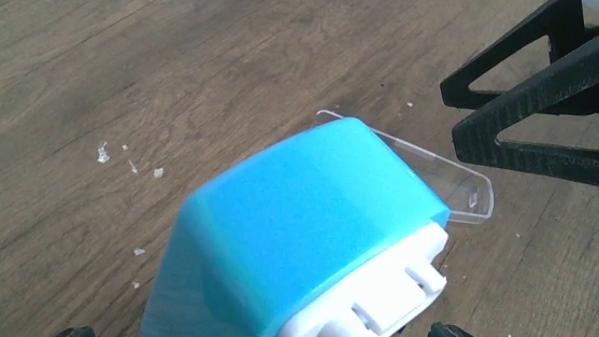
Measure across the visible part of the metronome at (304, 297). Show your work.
Physical size ≈ 4.2 cm
Opposite edges: (164, 250), (402, 330)
Size in the image = √((402 - 164)² + (330 - 250)²) = 251 px
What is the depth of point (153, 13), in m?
0.412
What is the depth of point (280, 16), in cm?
42.1
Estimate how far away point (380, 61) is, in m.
0.392
